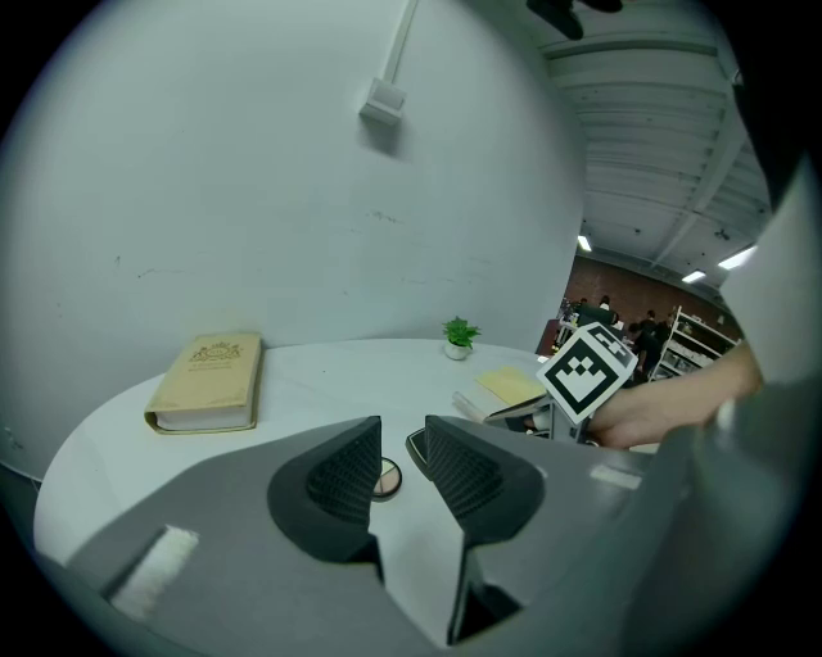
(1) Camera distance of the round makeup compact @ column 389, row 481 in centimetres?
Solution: around 17.8cm
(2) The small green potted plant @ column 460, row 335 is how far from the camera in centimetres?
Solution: around 46.6cm
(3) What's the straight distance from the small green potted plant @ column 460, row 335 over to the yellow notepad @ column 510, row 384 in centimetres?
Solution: around 16.6cm
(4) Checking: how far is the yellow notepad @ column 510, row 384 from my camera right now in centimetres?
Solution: around 40.2cm
